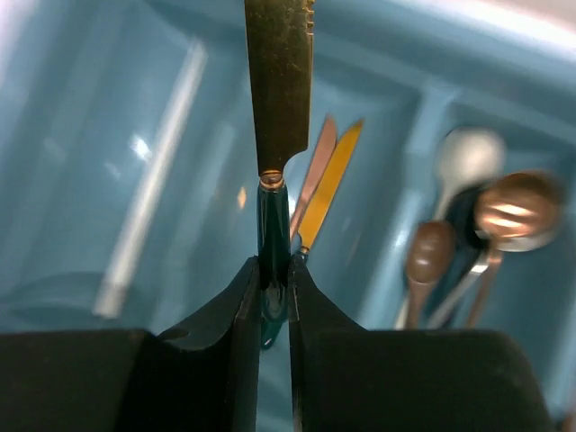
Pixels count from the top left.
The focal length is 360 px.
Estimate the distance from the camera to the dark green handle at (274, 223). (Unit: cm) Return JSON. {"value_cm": 12.3}
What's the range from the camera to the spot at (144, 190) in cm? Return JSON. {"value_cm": 28.0}
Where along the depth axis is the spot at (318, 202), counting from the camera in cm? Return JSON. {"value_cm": 27.6}
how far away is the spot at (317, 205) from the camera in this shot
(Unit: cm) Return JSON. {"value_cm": 27.5}
